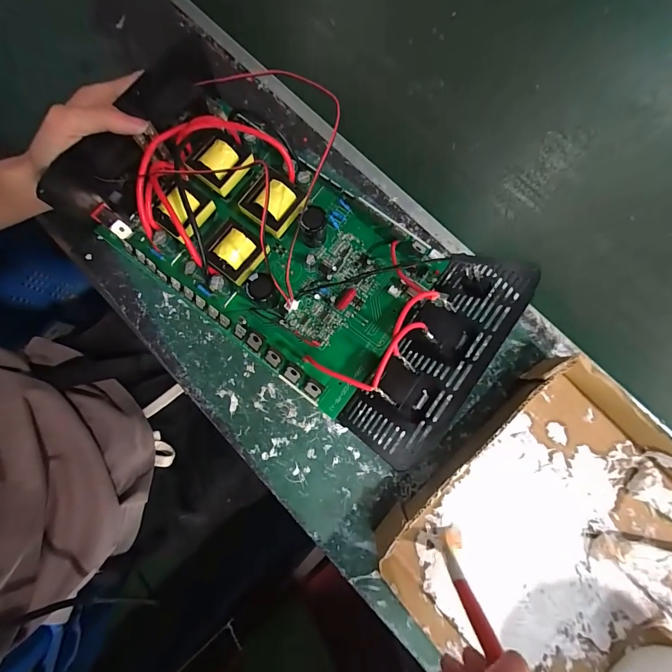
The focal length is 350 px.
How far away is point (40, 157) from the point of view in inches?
9.37

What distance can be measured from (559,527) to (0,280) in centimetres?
84.6

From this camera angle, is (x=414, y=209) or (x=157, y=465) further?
(x=157, y=465)

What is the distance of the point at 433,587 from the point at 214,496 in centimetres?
31.7

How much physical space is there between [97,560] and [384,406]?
33.6 centimetres

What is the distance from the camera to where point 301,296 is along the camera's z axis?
0.321 metres

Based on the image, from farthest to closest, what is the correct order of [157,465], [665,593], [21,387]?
[157,465] → [21,387] → [665,593]

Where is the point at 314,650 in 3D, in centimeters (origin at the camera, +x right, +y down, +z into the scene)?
(-5.0, 66.5, 80.1)

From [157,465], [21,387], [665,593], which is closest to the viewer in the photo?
[665,593]

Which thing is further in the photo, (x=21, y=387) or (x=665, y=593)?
(x=21, y=387)

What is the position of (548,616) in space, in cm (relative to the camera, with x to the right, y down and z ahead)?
(16.6, 22.0, 30.7)

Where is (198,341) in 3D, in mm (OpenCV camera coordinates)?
(-129, 3, 320)

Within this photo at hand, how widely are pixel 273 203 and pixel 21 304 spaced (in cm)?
66.6

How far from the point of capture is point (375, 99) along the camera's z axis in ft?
1.504

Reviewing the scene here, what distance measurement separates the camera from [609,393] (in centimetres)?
30.5

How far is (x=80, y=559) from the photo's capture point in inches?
13.68

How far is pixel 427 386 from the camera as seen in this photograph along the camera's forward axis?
0.276m

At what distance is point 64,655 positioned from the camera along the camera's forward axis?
2.306 ft

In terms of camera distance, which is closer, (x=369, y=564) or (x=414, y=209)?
(x=369, y=564)

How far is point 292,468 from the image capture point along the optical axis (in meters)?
0.311

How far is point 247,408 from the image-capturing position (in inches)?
12.42

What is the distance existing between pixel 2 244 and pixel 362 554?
2.191 ft

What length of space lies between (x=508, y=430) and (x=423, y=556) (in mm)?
126
